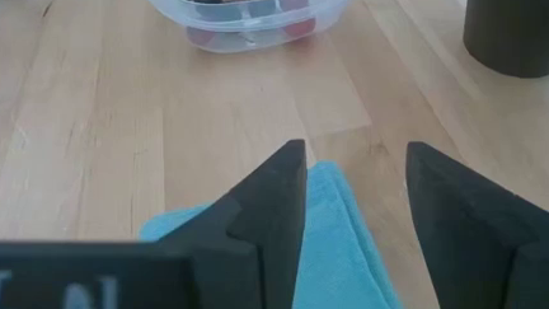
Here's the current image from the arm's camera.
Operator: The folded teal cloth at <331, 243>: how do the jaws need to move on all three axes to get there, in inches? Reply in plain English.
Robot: 0.2 inches to the left, 3.0 inches down and 2.6 inches forward to get there.
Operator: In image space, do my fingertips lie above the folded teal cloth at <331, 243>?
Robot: Yes.
